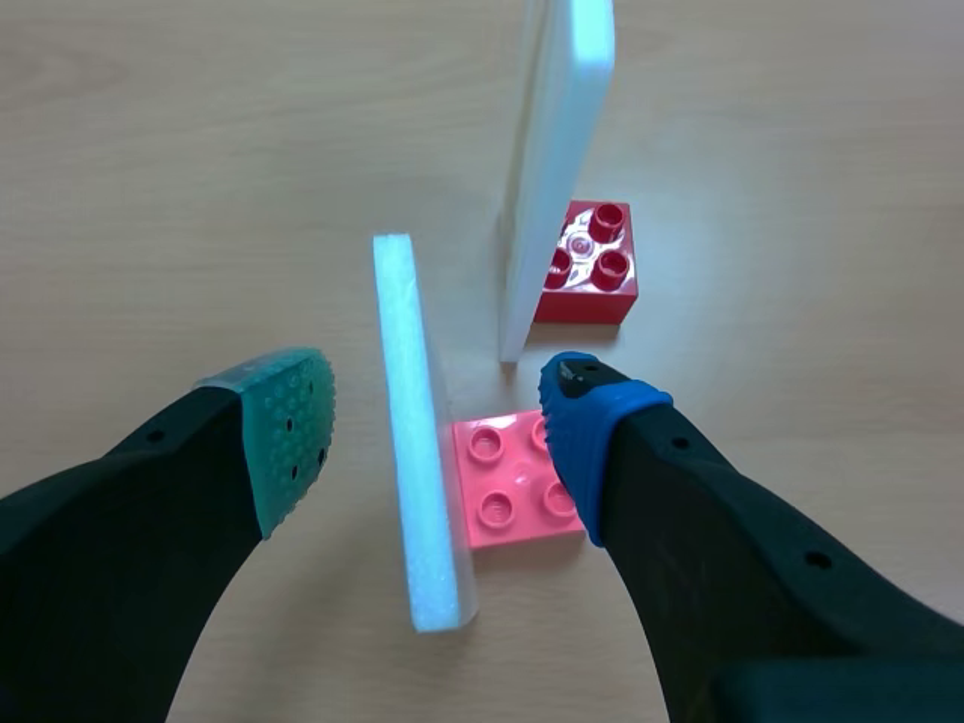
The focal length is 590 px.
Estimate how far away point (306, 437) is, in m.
0.099
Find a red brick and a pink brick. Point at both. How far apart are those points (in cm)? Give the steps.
Red brick: at (595, 268), depth ~ 16.6 cm
Pink brick: at (512, 485), depth ~ 15.6 cm
Difference across the image ~ 6.3 cm
Depth difference = 16.6 - 15.6 = 1.0 cm
Distance = sqrt(difference across the image**2 + depth difference**2) = sqrt(6.3**2 + 1.0**2) = 6.4 cm
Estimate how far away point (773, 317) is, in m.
0.187
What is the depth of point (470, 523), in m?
0.154
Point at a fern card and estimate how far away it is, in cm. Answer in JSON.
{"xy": [558, 166], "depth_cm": 9.2}
